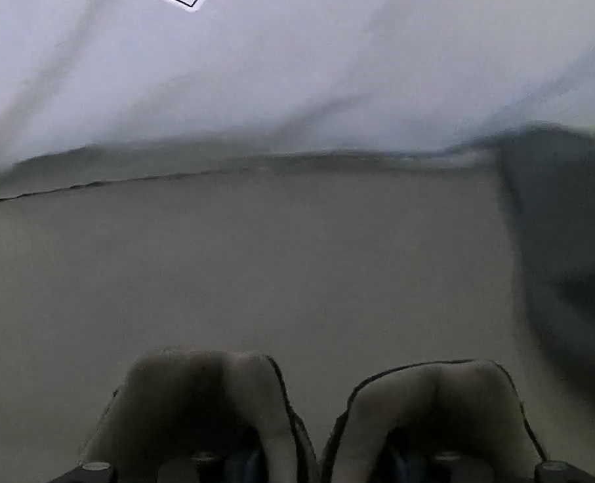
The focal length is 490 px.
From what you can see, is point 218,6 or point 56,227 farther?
point 56,227

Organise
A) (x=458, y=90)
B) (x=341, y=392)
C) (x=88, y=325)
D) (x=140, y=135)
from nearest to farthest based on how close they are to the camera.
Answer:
(x=341, y=392)
(x=88, y=325)
(x=458, y=90)
(x=140, y=135)

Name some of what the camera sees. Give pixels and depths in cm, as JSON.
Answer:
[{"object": "white printed sheet", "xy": [393, 58], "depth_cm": 32.3}]

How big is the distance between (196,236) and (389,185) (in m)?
0.155

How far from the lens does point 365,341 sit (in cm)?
26.8

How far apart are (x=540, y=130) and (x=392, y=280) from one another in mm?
171

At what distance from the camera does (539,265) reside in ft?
0.780

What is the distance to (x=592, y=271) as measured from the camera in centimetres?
21.7

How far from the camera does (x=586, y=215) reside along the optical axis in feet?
0.811

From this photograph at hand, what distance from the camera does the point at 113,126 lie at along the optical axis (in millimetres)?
372

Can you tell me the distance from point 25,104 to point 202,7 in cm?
17.6

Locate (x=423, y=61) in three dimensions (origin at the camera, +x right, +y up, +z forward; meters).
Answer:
(0.086, 0.130, 0.321)

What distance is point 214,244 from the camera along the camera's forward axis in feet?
1.118

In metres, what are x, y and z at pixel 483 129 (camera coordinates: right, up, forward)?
(0.139, 0.089, 0.348)

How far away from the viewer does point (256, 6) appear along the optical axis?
12.09 inches

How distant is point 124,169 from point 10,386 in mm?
209

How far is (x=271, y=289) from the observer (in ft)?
0.997

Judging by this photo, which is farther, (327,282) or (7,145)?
(7,145)
